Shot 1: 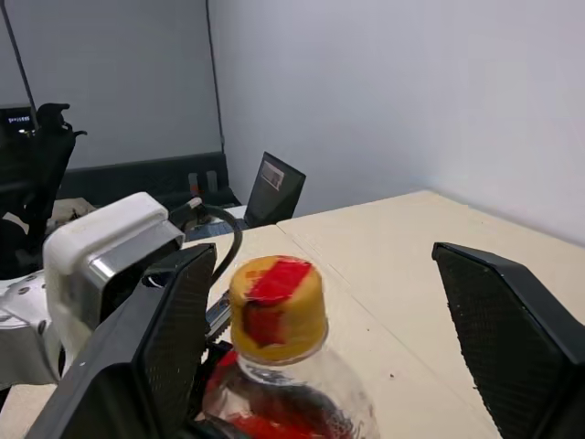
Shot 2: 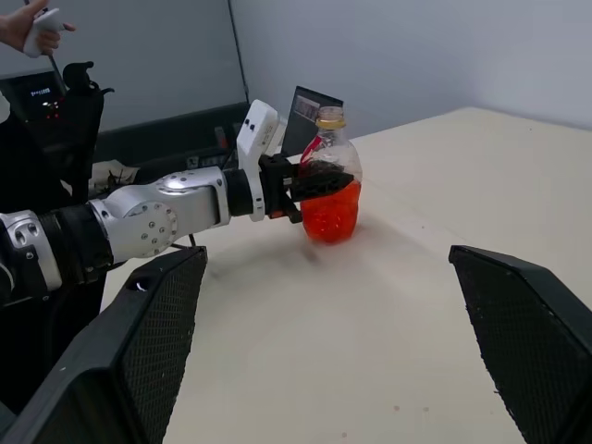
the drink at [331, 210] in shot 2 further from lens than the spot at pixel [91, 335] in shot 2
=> yes
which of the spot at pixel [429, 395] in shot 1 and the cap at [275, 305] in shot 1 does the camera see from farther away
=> the spot at pixel [429, 395] in shot 1
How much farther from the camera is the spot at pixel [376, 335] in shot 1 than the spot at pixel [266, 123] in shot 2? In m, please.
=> 0.065 metres
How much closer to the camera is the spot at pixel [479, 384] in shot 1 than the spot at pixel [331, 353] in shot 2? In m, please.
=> 0.217 metres
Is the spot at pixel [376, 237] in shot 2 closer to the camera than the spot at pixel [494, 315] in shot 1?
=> no
